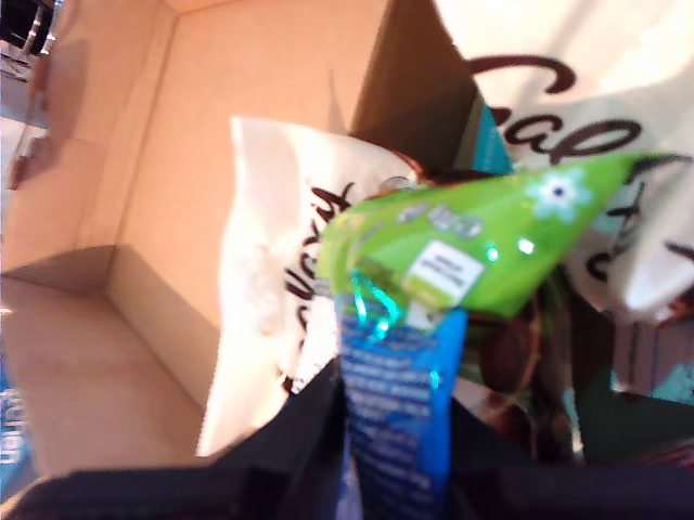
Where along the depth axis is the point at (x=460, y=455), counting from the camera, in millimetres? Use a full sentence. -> The point at (x=460, y=455) lies at roughly 82 millimetres from the camera.
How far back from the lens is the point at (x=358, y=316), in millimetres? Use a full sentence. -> In this image, the depth of the point at (x=358, y=316) is roughly 89 millimetres.
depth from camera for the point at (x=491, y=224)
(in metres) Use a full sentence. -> From where the picture was taken, the point at (x=491, y=224) is about 0.080 metres away.
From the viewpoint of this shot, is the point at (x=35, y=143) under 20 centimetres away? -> no
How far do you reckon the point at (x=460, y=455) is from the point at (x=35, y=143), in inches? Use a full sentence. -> The distance separating the point at (x=460, y=455) and the point at (x=35, y=143) is roughly 12.7 inches.
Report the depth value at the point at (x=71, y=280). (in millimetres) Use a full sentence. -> The point at (x=71, y=280) has a depth from the camera of 326 millimetres.
